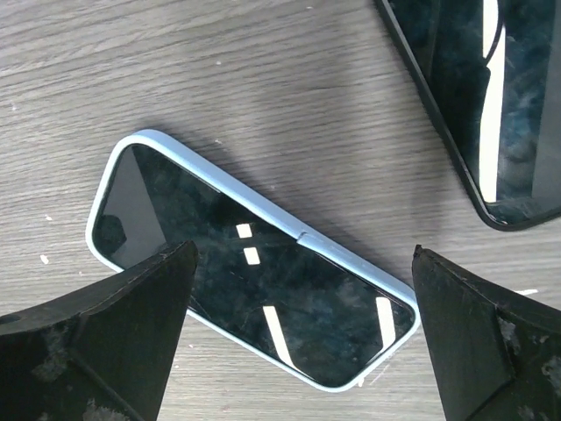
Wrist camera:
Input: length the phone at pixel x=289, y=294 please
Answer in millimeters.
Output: 155 mm, roughly.
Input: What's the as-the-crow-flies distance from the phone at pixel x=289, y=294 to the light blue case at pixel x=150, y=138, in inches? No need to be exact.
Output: I'd say 4 in.
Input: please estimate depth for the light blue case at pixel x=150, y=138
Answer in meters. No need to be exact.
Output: Somewhere near 0.15 m.
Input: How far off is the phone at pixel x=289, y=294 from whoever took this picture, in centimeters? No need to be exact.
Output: It's roughly 18 cm from the lens.
